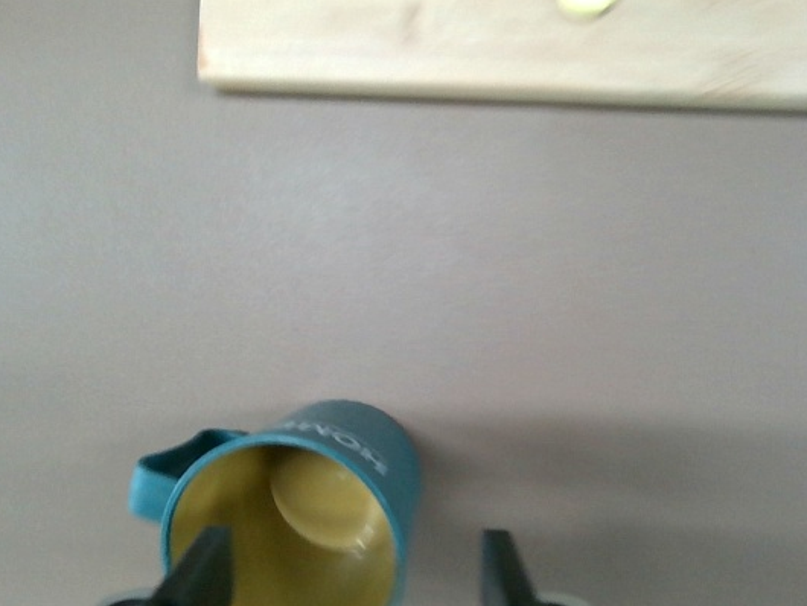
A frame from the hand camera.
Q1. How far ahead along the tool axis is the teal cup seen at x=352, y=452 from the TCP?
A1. 4.0 cm

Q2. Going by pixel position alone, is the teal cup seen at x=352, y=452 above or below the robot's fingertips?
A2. above

